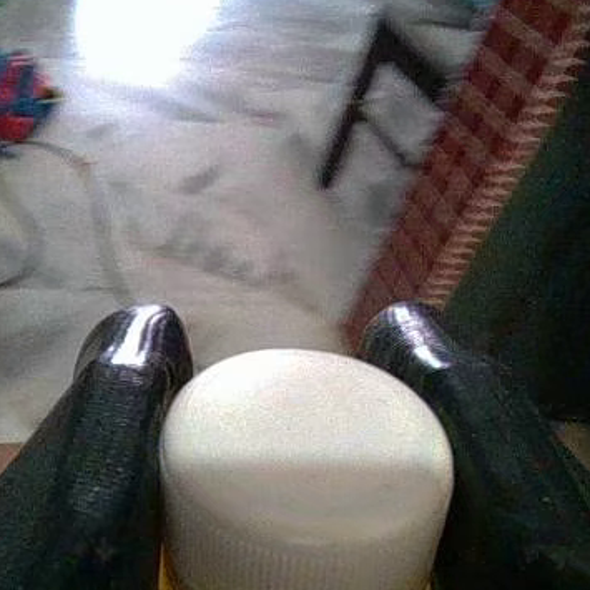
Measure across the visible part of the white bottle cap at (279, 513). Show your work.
Actual size ≈ 2.6 cm
Endpoints: (163, 491), (438, 543)
Apparent size = √((438 - 163)² + (543 - 491)²) = 280 px
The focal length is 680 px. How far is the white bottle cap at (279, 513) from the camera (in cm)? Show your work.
Distance = focal length · actual size / apparent size = 680 · 2.6 / 280 = 6.3 cm
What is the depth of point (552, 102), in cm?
71.9
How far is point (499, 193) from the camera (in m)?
0.799
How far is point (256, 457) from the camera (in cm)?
6.4
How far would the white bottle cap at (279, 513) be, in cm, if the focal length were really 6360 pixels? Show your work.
Distance = focal length · actual size / apparent size = 6360 · 2.6 / 280 = 59.1 cm
